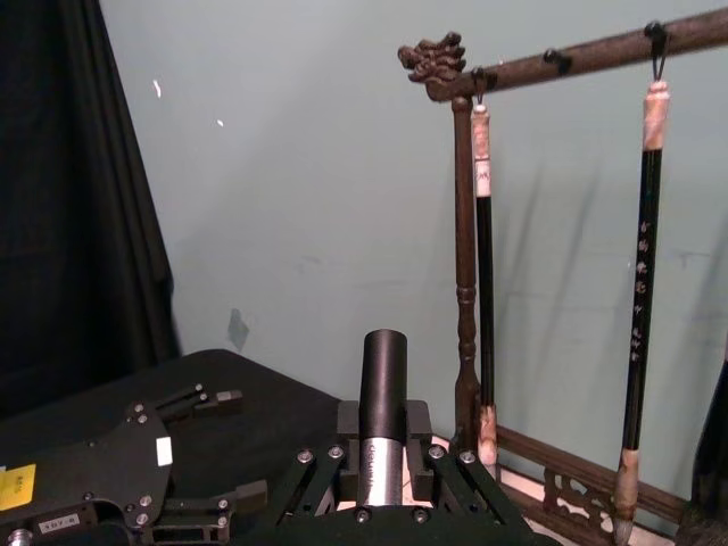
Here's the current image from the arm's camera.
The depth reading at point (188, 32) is 67.5cm.
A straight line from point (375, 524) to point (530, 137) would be 34.3cm long.
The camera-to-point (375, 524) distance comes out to 10.8cm.
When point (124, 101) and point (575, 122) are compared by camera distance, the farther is point (124, 101).
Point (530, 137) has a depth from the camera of 37.0cm.
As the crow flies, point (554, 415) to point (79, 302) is 82.7cm.
